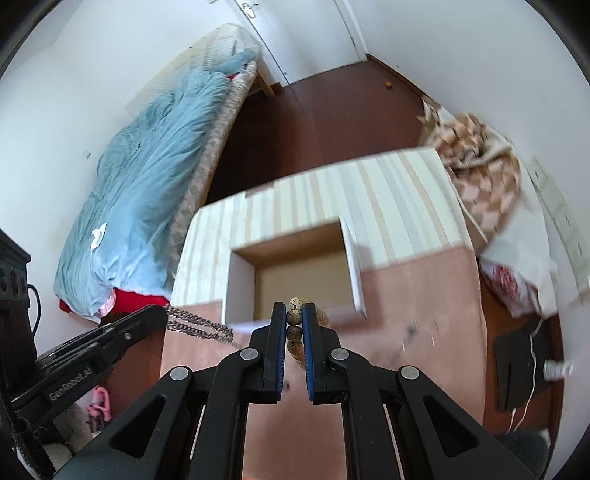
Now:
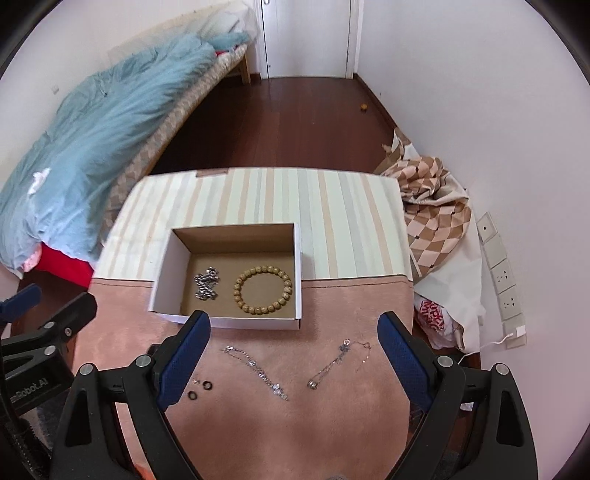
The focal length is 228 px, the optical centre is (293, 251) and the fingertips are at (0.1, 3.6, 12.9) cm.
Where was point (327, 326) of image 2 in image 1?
[392, 311]
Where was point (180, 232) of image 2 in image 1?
[241, 251]
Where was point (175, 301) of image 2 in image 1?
[248, 313]
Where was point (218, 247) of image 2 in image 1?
[278, 257]
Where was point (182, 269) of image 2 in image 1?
[250, 283]
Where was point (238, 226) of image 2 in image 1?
[293, 232]
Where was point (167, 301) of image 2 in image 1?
[239, 314]
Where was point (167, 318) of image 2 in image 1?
[242, 330]
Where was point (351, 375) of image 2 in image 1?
[423, 357]
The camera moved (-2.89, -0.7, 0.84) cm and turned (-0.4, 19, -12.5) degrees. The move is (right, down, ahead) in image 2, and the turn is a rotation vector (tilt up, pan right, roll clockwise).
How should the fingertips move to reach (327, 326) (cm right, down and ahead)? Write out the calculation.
In image 1: (392, 311)
Lens distortion: too large to triangulate
Depth by eye ≈ 28.9 cm
Right of the camera ≈ 4.5 cm
Down from the camera ≈ 9.9 cm
Offset = (right, down, depth) − fingertips = (4.5, 9.9, 28.9) − (0.1, 3.6, 12.9) = (4.4, 6.3, 16.0) cm
Between the fingers? no
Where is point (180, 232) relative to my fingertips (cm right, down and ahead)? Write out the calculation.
In image 1: (241, 251)
Lens distortion: too large to triangulate
Depth by eye ≈ 29.3 cm
Right of the camera ≈ -15.9 cm
Down from the camera ≈ -2.6 cm
Offset = (right, down, depth) − fingertips = (-15.9, -2.6, 29.3) − (0.1, 3.6, 12.9) = (-16.0, -6.2, 16.4) cm
Between the fingers? no
